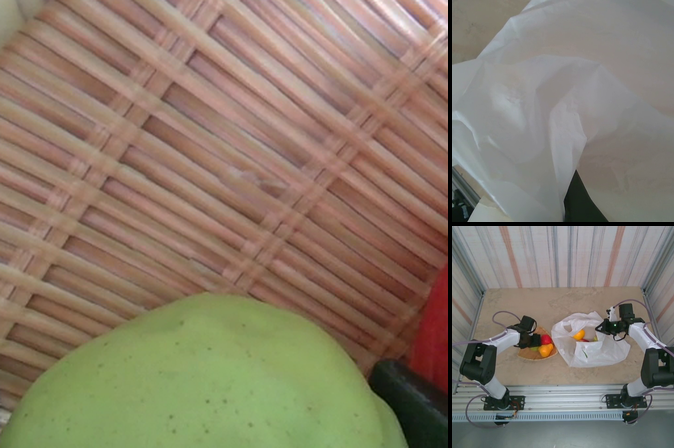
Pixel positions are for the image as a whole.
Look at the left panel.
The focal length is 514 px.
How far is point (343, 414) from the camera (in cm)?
7.1
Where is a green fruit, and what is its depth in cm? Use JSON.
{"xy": [204, 425], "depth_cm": 6.6}
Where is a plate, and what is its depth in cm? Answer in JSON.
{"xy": [151, 135], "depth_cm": 9.0}
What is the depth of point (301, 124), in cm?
9.4
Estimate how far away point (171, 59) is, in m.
0.085
